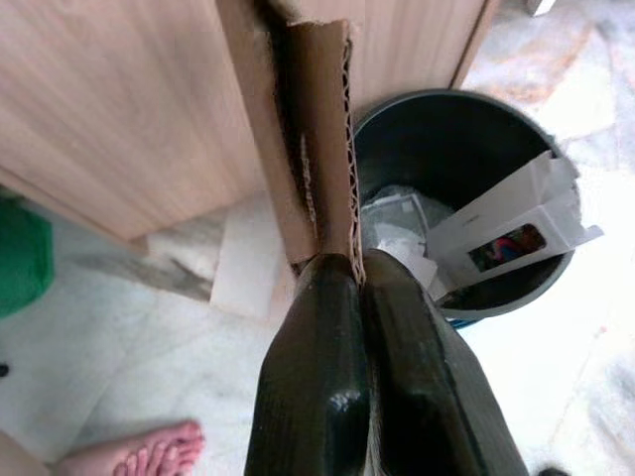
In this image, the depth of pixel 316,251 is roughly 0.098 m.
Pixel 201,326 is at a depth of 0.690 m.
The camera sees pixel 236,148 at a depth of 0.605 m.
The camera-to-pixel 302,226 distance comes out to 0.099 m.
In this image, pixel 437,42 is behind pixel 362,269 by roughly 0.425 m.
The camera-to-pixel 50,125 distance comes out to 0.430 m.
